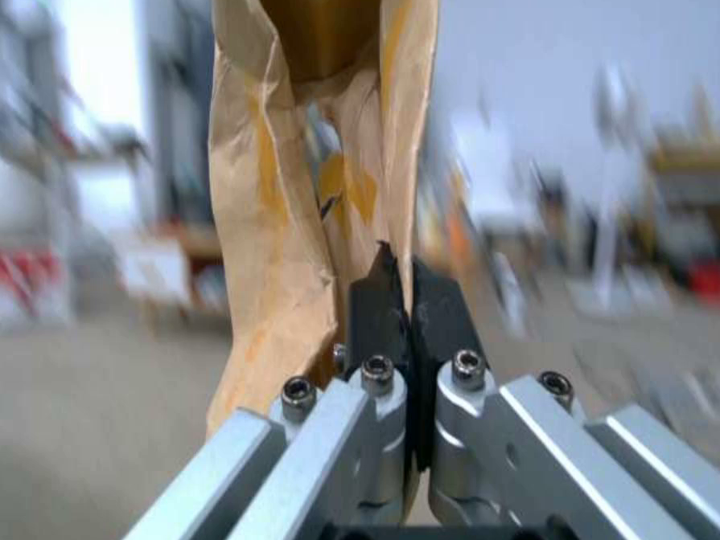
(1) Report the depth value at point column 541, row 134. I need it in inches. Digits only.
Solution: 142.4
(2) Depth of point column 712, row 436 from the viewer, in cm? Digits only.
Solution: 107.6
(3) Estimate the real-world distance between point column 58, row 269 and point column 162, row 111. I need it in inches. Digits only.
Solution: 73.5
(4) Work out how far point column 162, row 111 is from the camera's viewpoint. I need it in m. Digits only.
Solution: 3.629
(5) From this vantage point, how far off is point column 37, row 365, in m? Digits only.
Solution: 1.619
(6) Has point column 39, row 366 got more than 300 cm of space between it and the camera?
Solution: no
